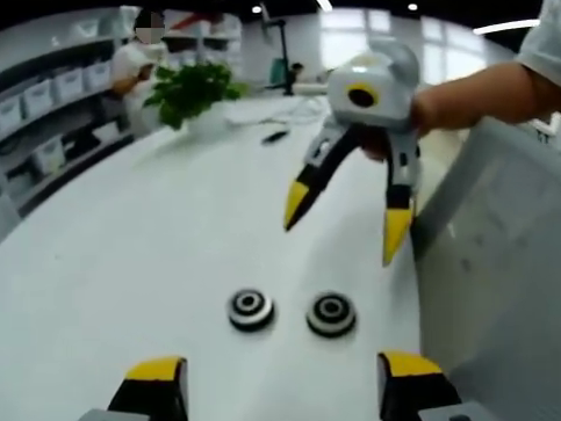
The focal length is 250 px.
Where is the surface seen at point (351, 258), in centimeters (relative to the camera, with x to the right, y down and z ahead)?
(8.2, 5.3, 27.2)

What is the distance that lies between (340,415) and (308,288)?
132 mm

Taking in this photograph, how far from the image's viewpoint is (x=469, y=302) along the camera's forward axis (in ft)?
0.570

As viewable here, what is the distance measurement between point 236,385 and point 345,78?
0.264m

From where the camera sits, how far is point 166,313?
8.74 inches

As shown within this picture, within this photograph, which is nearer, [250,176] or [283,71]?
[250,176]

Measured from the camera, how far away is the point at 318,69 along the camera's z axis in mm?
4288

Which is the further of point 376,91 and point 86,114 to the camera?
point 86,114

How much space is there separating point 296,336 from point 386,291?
10.3 cm

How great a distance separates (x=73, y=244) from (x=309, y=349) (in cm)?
47.8

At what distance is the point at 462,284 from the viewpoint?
19.5 centimetres

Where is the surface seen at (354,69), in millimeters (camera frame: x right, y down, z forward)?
(60, -118, 172)

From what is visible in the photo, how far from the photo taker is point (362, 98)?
0.189 m

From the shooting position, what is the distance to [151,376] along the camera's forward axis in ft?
0.232

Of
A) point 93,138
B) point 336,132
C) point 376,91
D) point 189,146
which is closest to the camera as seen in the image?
point 376,91

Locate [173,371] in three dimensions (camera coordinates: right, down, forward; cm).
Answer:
(-4.3, 6.3, 7.6)

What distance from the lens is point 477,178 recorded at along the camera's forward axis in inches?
8.53

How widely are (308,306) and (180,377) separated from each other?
143 millimetres

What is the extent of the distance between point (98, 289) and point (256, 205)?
0.271 metres

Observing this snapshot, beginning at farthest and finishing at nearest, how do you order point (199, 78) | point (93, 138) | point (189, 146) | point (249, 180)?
point (93, 138) > point (189, 146) > point (199, 78) > point (249, 180)

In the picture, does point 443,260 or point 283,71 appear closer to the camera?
point 443,260

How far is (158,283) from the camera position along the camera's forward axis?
0.855ft

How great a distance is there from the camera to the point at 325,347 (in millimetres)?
181
